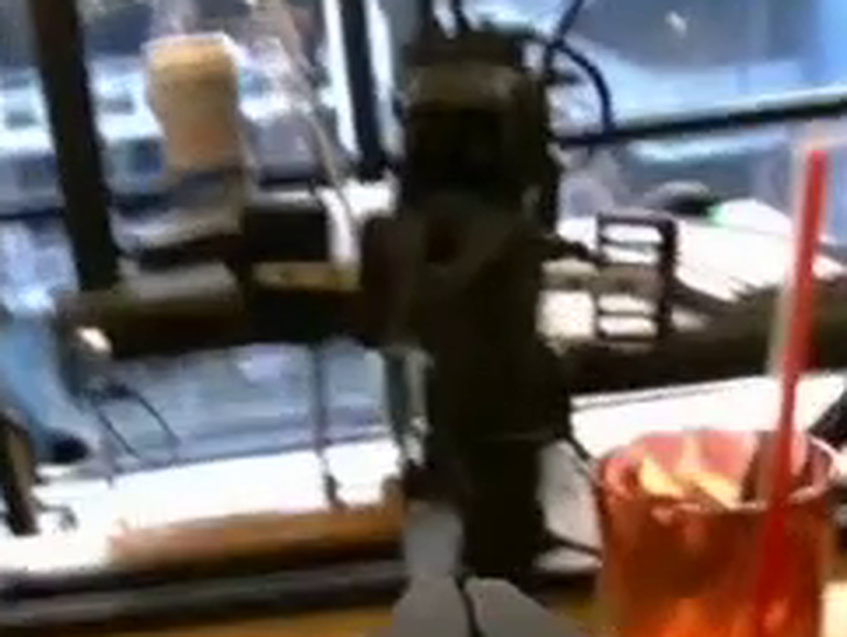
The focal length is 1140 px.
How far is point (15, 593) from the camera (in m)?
0.752
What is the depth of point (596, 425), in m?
0.953
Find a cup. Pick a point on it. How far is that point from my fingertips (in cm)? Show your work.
Where the fingertips would meet: at (451, 625), depth ≈ 11.0 cm
Cup: at (712, 610), depth ≈ 42.1 cm
Forward = object depth - fingertip depth = 42.1 - 11.0 = 31.1 cm
Right of the fingertips ≈ 12.6 cm
Down from the fingertips ≈ 4.9 cm
Straight-line distance = sqrt(forward^2 + right^2 + down^2) = sqrt(31.1^2 + 12.6^2 + 4.9^2) = 33.9 cm
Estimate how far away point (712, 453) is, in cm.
46.8
